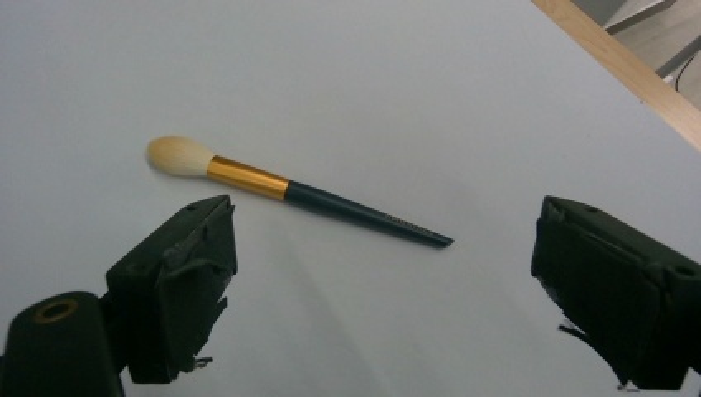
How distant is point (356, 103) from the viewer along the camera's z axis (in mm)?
263

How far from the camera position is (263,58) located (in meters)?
0.265

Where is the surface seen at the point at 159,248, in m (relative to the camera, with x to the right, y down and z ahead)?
(-0.037, 0.010, 0.069)

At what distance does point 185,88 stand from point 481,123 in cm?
21.6

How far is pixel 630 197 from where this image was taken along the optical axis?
27.2 cm

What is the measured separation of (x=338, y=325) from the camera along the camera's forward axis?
0.187 m

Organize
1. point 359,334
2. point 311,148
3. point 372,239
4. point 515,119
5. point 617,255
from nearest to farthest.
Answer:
point 617,255, point 359,334, point 372,239, point 311,148, point 515,119

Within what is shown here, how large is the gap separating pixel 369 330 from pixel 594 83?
312mm

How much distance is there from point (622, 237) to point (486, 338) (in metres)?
0.148

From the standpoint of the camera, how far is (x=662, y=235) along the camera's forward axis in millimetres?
259

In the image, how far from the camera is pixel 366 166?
0.239m

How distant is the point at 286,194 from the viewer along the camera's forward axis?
206 mm

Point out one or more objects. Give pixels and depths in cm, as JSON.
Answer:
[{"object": "brush handle", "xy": [364, 214], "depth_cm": 21.1}]

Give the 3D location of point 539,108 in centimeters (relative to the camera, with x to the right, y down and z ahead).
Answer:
(15.9, -7.5, 29.9)

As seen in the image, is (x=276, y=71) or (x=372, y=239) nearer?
(x=372, y=239)

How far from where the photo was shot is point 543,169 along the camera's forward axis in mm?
268

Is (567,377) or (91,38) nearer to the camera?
(567,377)

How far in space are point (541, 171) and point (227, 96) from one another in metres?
0.232
